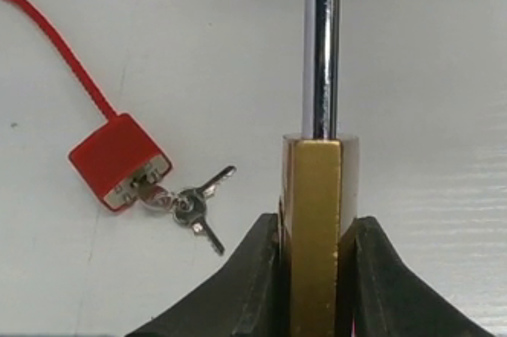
The small red lock: how wide? Report lengths in cm. Just the number.

3.2

distance from the small key located at (191,202) to the small red lock located at (119,160)? Report lengths in cm. Just the number.

3.5

